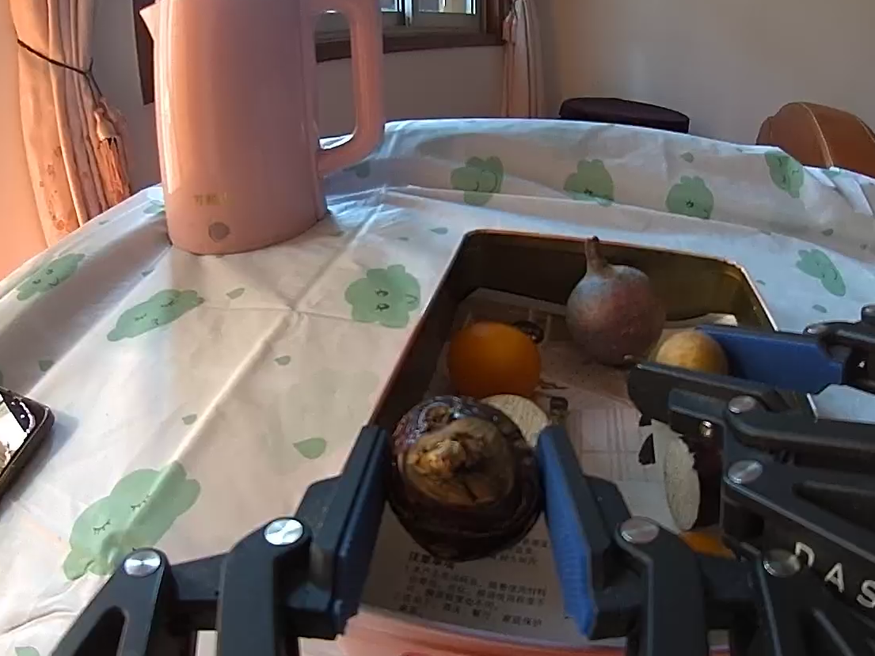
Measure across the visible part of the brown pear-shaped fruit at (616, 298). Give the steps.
True size ≈ 4.5 cm
Endpoints: (580, 347), (638, 269)
Size in the image = √((638 − 580)² + (347 − 269)²) = 97 px
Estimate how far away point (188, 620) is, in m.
0.060
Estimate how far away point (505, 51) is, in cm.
210.7
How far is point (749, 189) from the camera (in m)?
0.379
